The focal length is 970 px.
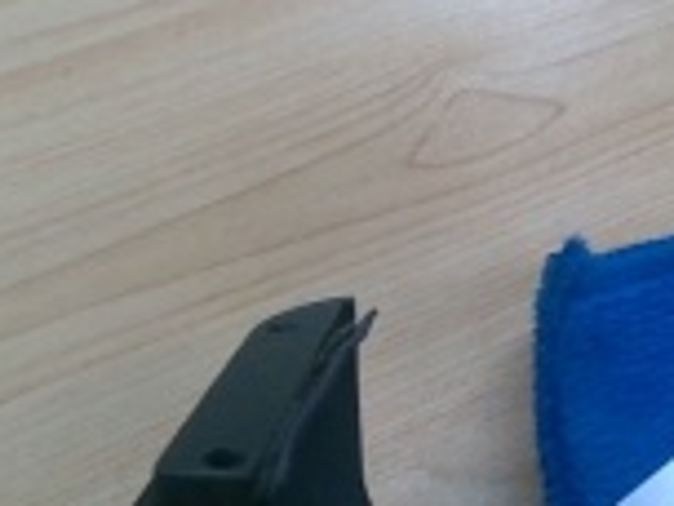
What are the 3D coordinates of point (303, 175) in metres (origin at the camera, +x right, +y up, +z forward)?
(-0.005, 0.013, 0.169)

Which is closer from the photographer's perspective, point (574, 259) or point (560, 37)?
point (574, 259)

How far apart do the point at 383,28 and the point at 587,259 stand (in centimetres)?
6.5

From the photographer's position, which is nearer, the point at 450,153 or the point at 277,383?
the point at 277,383

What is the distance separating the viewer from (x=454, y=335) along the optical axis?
0.149 meters

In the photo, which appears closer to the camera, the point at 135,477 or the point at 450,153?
the point at 135,477

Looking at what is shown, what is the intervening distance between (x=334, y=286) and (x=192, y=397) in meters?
0.028

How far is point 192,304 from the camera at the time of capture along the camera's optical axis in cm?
15.6

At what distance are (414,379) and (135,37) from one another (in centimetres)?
8.9

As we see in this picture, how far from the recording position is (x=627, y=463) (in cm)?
13.3

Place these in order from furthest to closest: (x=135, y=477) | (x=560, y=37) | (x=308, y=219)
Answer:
(x=560, y=37) → (x=308, y=219) → (x=135, y=477)

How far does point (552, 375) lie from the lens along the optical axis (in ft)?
0.461

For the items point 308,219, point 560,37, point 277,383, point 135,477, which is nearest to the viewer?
point 277,383

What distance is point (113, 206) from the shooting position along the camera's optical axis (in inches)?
6.62

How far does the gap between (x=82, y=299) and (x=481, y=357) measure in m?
0.063

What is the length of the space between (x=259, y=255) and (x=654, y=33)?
0.293 ft

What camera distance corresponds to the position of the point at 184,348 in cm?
15.2

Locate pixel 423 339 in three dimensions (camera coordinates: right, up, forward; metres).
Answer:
(0.014, -0.013, 0.149)

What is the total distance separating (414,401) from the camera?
14.3 cm

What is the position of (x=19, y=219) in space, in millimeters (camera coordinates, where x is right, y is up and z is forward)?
(-51, 5, 168)

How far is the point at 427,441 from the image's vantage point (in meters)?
0.139

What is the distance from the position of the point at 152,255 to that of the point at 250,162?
0.078 feet

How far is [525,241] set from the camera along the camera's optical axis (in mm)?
158
